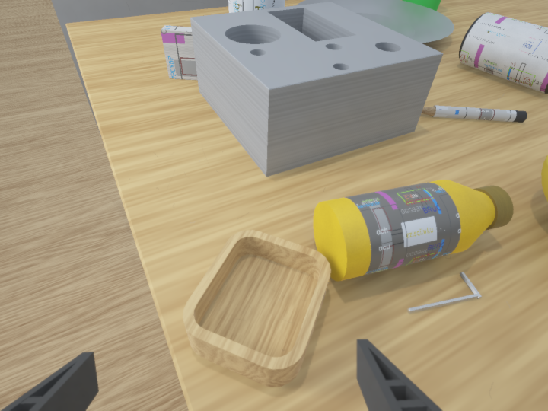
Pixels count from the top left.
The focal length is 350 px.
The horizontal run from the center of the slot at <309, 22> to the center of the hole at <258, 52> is 9.8 centimetres.
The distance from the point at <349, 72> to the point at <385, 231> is 13.8 centimetres.
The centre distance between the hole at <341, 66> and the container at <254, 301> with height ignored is 17.9 centimetres.
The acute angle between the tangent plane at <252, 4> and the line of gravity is 0 deg.
